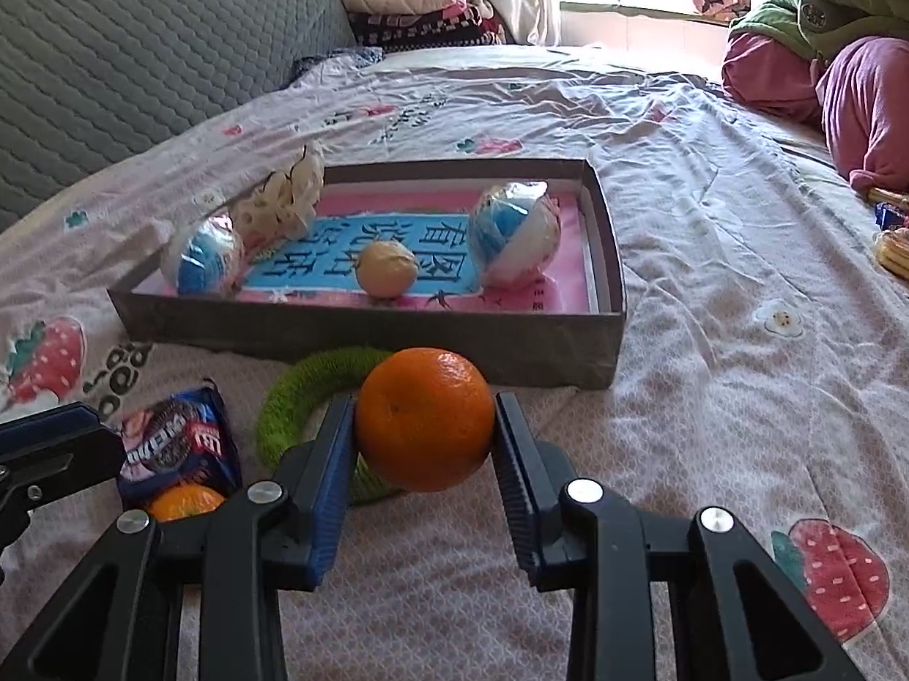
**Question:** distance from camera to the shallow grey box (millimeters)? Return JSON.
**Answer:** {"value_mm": 181}

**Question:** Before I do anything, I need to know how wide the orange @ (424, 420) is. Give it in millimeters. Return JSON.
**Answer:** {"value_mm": 35}

